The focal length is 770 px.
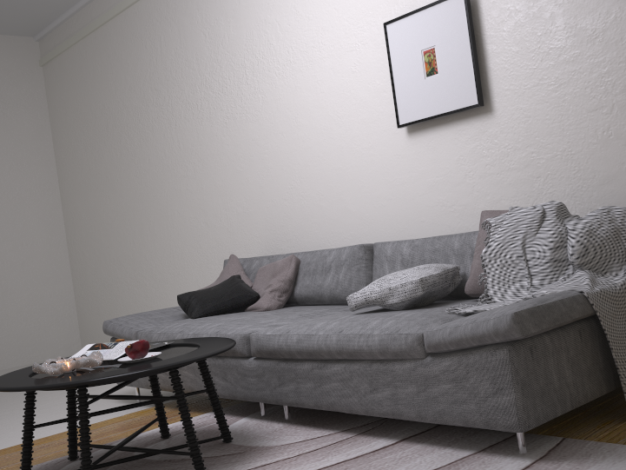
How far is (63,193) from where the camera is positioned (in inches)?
311

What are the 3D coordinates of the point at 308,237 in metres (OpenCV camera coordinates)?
(-0.03, 0.02, 4.96)

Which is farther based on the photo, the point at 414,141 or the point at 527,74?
the point at 414,141

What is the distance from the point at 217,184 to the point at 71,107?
2560mm

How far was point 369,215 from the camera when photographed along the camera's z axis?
4506 millimetres

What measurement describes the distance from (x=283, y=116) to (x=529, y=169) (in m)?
1.93

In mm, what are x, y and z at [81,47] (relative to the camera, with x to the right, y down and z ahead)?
(-2122, -1722, 7231)

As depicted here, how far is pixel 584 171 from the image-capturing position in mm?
3392

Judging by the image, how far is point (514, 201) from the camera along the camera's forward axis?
12.2 feet

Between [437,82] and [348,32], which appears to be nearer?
[437,82]

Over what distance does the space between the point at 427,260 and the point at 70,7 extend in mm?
4943

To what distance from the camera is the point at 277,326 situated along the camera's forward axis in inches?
146

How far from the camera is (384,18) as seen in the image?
14.0 feet

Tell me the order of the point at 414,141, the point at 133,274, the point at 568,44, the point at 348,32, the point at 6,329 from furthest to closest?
the point at 6,329, the point at 133,274, the point at 348,32, the point at 414,141, the point at 568,44

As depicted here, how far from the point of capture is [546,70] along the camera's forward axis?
349 cm

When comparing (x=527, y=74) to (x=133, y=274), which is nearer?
(x=527, y=74)

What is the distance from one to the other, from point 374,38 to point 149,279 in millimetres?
3280

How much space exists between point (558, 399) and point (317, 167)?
103 inches

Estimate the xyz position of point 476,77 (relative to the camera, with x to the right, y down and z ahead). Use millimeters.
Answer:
(798, -769, 3723)

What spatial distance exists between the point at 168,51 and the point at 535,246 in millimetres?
3917

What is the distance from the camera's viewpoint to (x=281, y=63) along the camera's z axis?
16.4ft

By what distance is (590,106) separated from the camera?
3.34 meters

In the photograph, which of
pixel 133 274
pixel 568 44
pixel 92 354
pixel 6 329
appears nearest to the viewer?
pixel 92 354
